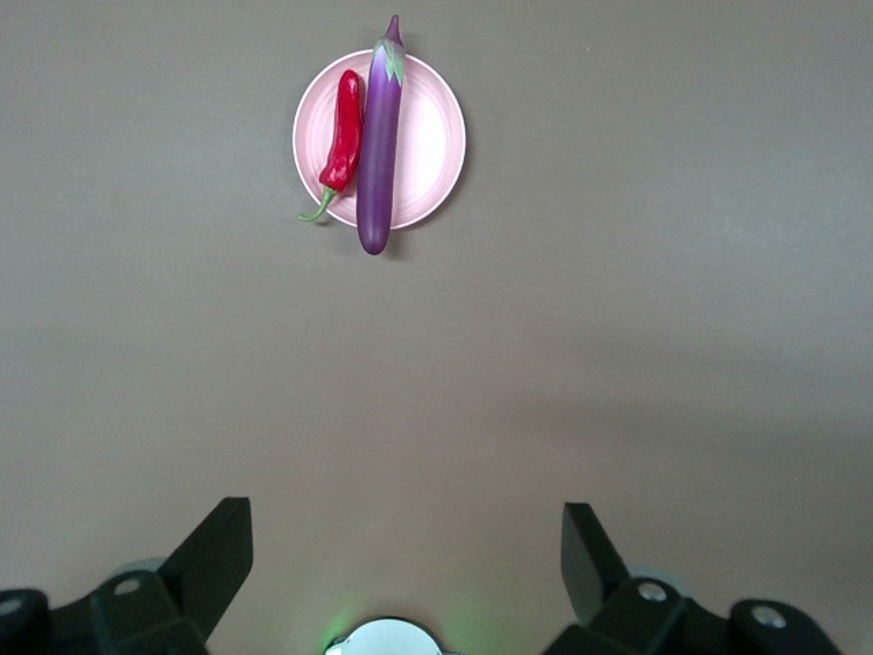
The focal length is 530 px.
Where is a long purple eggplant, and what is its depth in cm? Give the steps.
Pixel: (386, 67)
Edges: (363, 133), (396, 136)
Size in the image = sqrt((396 - 363)^2 + (136 - 133)^2) = 33 px
Actual size ≈ 3.5 cm
Depth = focal length * actual size / size in the image = 530 * 3.5 / 33 = 56.2 cm
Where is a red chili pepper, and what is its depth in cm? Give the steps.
Pixel: (344, 156)
Edges: (321, 215), (360, 83)
Size in the image = sqrt((360 - 321)^2 + (215 - 83)^2) = 138 px
Actual size ≈ 15.3 cm
Depth = focal length * actual size / size in the image = 530 * 15.3 / 138 = 58.8 cm
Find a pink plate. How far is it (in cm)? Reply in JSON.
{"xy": [431, 137], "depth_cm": 61.1}
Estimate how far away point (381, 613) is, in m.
0.734
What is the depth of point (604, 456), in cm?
67.7
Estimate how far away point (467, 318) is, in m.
0.656
